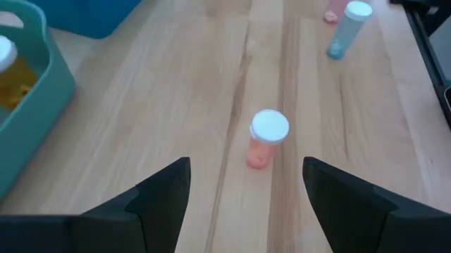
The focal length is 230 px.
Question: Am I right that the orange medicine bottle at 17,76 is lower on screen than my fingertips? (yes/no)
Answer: No

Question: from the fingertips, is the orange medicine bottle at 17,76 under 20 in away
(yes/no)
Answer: Yes

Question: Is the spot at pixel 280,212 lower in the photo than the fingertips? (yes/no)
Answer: Yes

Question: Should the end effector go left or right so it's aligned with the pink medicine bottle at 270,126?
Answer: right

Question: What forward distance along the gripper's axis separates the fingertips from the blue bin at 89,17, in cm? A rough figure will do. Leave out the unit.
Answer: 19

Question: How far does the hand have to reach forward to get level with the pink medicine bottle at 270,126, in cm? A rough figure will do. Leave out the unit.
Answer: 6

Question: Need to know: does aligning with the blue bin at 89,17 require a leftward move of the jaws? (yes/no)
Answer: Yes

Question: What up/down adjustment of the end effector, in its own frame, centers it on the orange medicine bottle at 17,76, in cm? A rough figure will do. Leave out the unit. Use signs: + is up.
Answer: 3

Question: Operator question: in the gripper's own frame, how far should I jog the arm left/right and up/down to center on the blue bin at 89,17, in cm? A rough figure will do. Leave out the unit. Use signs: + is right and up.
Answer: (-17, 9)

